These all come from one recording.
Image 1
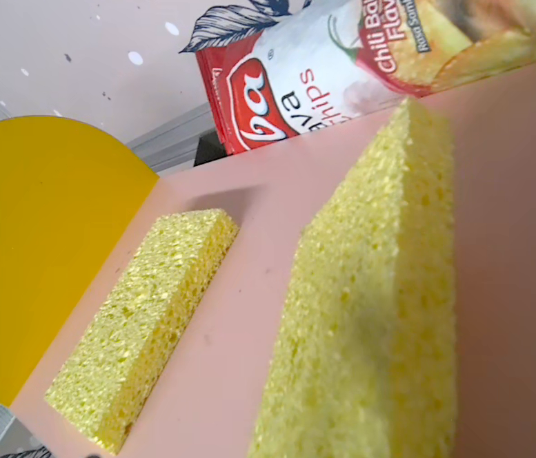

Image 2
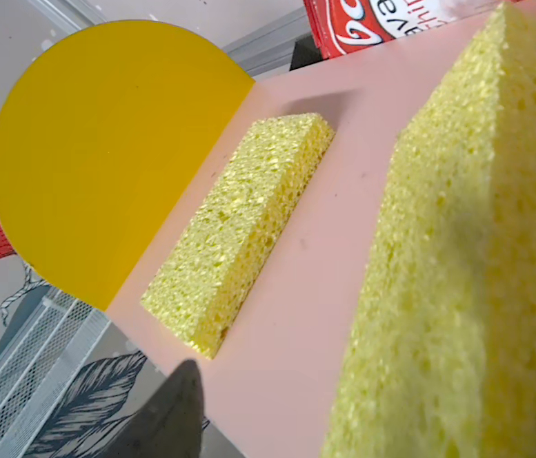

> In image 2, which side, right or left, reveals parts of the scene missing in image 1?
left
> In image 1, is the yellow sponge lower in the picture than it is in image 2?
yes
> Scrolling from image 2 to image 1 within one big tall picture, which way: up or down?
up
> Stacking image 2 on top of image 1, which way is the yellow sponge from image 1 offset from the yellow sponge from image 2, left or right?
left
